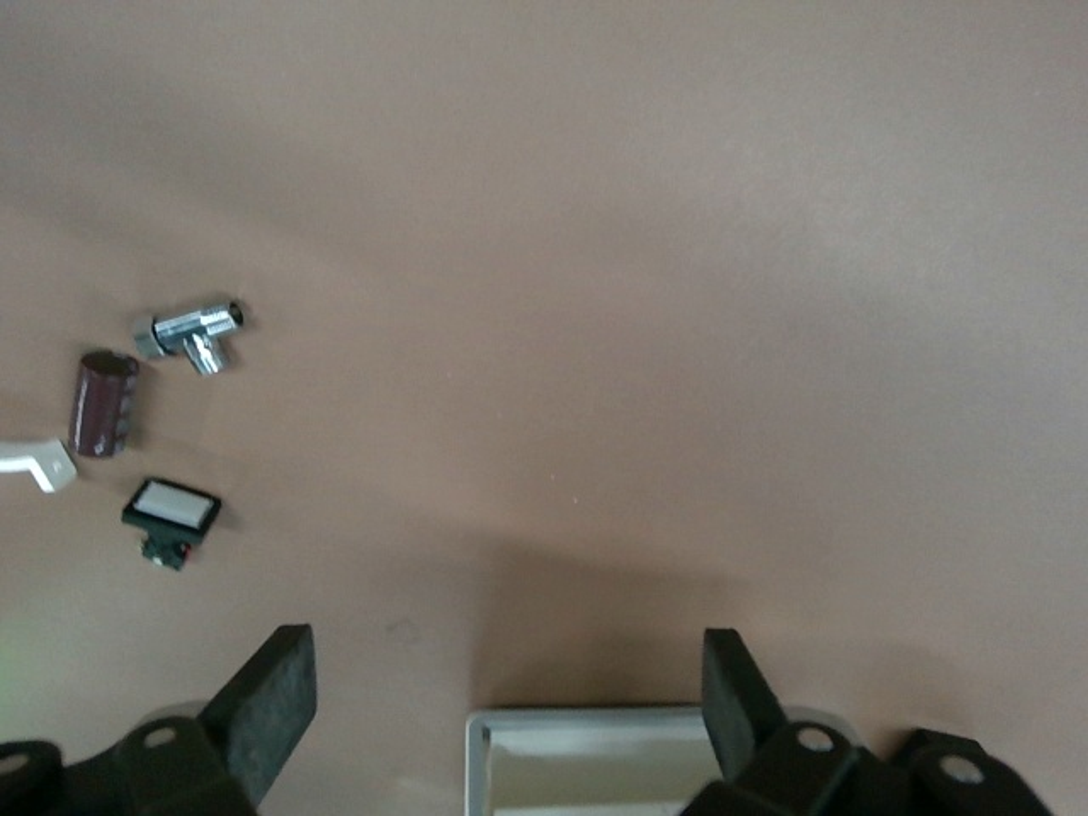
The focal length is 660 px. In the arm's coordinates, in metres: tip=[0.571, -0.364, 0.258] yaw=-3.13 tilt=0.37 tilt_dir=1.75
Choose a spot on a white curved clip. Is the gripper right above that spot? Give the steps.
White curved clip: pixel (46, 459)
Spot straight below the gripper: (502, 329)
Offset right in the image ≈ -0.290 m
Offset up in the image ≈ -0.071 m
Image right, in the arm's axes = (cos(yaw), sin(yaw)) = (cos(-3.13), sin(-3.13)) = (-1.000, -0.012)
Image up, in the arm's axes = (-sin(yaw), cos(yaw)) = (0.012, -1.000)
Move = offset right * image right + offset up * image up = -0.290 * (-1.000, -0.012) + (-0.071) * (0.012, -1.000) = (0.289, 0.074) m
Target = tip + move = (0.571, -0.364) + (0.289, 0.074) = (0.860, -0.290) m
Length of the move = sqrt(0.289^2 + 0.074^2) = 0.298 m
Lined up (within 0.02 m)? 0.298 >= 0.02, so no
